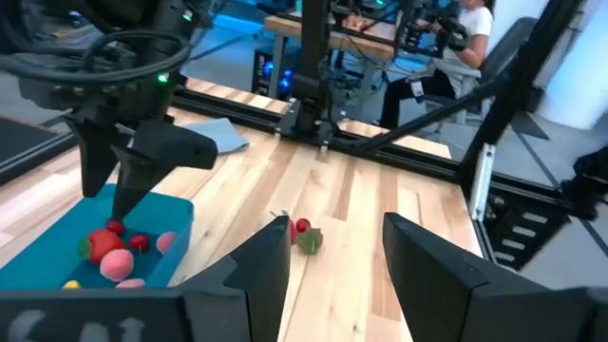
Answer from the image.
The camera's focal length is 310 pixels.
Q: If sunlight bounced off a mirror at the red cherry at (138, 241) and landed on the red berry at (302, 224), which way in the frame would the reflected light travel, left or right?
A: Right
Q: Is the red cherry at (138, 241) in the direction the gripper goes when it moves left in the camera image?
A: Yes
